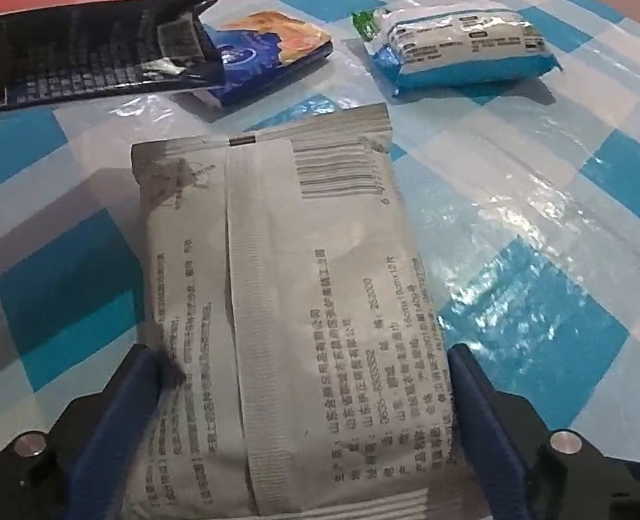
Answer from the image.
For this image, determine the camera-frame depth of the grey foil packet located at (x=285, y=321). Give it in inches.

Approx. 4.3 inches.

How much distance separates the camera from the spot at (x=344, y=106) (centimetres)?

Approx. 20.0 centimetres.

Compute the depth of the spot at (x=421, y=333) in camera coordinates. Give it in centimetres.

Approx. 10.9 centimetres.

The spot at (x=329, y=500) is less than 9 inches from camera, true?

Yes.

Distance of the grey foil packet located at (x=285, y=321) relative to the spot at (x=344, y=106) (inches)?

Approx. 4.9 inches.

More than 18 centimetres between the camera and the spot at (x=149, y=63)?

No.

